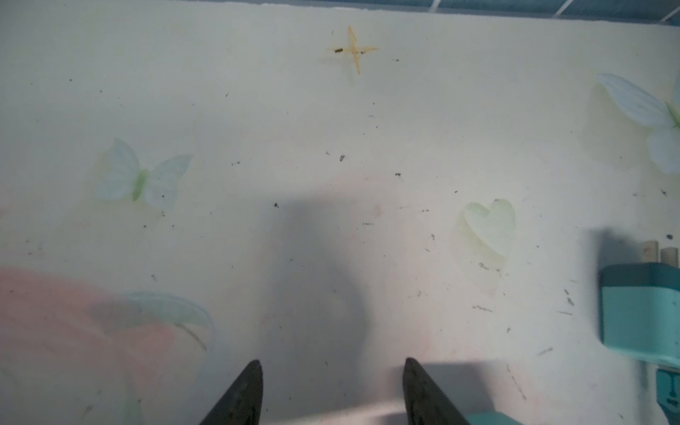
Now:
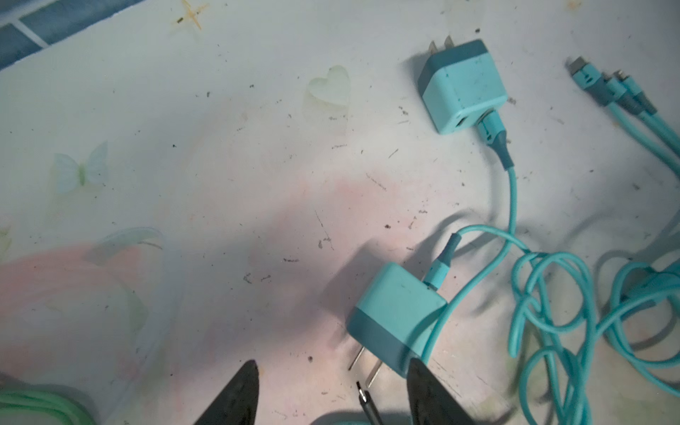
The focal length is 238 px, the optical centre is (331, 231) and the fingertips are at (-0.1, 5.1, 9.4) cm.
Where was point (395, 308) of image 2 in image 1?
out of view
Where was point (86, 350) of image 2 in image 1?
out of view
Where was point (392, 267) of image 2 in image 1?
out of view
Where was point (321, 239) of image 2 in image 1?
out of view
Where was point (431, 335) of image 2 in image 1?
out of view
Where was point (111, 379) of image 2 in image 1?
out of view
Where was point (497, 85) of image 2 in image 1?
out of view
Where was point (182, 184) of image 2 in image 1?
[267, 265]
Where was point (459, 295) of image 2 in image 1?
out of view
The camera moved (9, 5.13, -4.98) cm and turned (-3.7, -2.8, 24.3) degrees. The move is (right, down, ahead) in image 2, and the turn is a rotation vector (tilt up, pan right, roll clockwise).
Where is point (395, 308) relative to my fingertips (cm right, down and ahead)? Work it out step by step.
Match in image 1: out of view, so can't triangulate
Depth ≈ 13.2 cm
Right of the camera ≈ 3.6 cm
Down from the camera ≈ 4.0 cm
From the fingertips = (right, down, depth) - fingertips = (3.6, 4.0, 13.2) - (-0.1, 5.1, 9.4) = (3.7, -1.1, 3.8) cm
Between the fingers? no
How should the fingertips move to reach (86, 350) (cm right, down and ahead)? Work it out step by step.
Match in image 1: out of view, so can't triangulate
Depth ≈ 15.5 cm
Right of the camera ≈ -16.0 cm
Down from the camera ≈ 7.2 cm
From the fingertips = (right, down, depth) - fingertips = (-16.0, 7.2, 15.5) - (-0.1, 5.1, 9.4) = (-15.9, 2.1, 6.1) cm
Between the fingers? no
